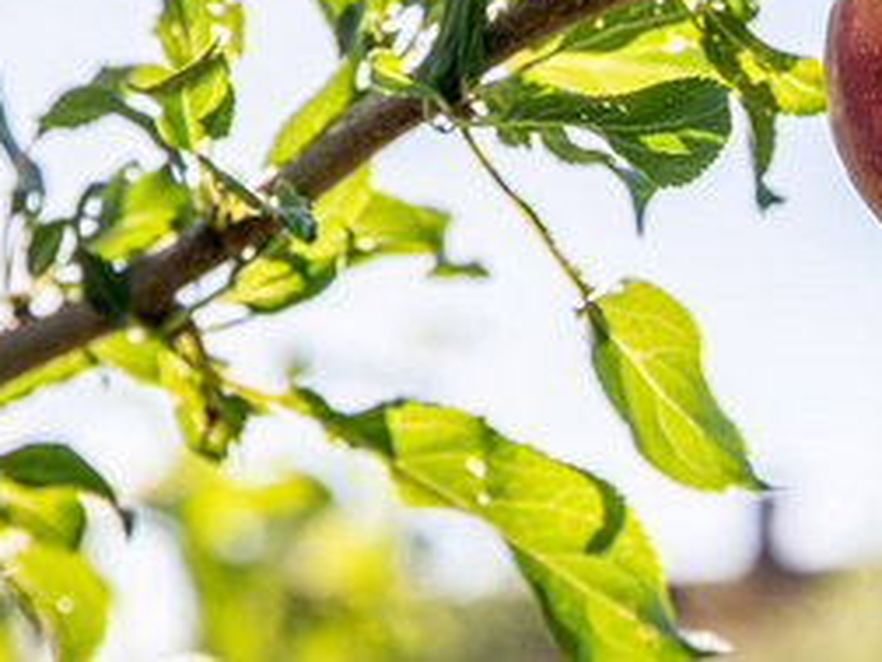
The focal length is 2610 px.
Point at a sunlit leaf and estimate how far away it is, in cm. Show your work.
Pixel: (624, 120)
Endpoints: (488, 106), (729, 131)
Span in pixels = √((729 - 488)² + (131 - 106)²) = 242 px
Actual span ≈ 3.0 cm
Distance = focal length × actual span / span in pixels = 2610 × 3.0 / 242 = 32.4 cm
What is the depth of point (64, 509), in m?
0.373
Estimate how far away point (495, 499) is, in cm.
34.4
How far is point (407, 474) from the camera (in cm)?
35.1
